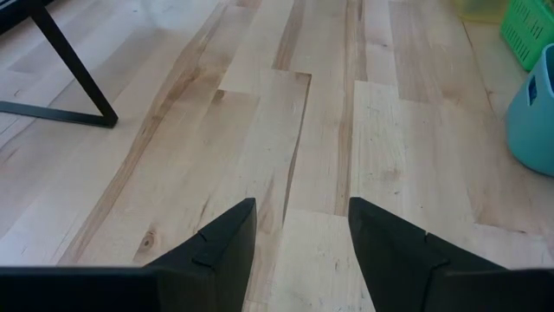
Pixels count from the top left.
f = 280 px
Taken left-right from the claw, the green basket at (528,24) is located 0.252 m right.
The green basket lies ahead of the gripper tips, along the gripper axis, by 0.229 m.
In the end effector frame, the vertical misalignment between the approach axis and the green basket is 0.088 m up.
